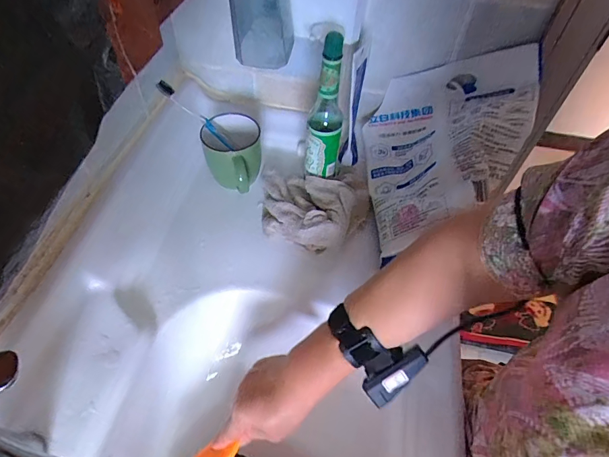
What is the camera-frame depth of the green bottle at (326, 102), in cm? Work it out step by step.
Edges: (331, 31), (322, 178)
Real size across the view ≈ 19.2 cm
Apparent size = √((331 − 322)² + (178 − 31)²) = 147 px
Focal length ≈ 380 px
Distance from the camera = focal length × real size ÷ apparent size = 380 × 19.2 ÷ 147 = 49.6 cm
